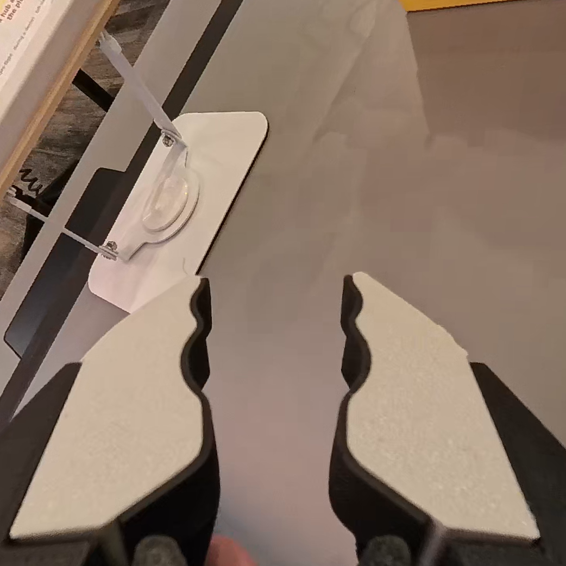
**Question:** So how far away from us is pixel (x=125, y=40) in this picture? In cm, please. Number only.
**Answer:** 267.8

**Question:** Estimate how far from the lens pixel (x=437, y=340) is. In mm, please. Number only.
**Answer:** 98

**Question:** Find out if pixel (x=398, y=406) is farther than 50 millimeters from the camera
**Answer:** yes

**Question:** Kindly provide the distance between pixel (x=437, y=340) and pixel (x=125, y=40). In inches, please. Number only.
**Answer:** 121.9

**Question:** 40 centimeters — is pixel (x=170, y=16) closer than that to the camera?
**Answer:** no

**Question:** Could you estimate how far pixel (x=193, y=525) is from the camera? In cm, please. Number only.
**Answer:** 7.1

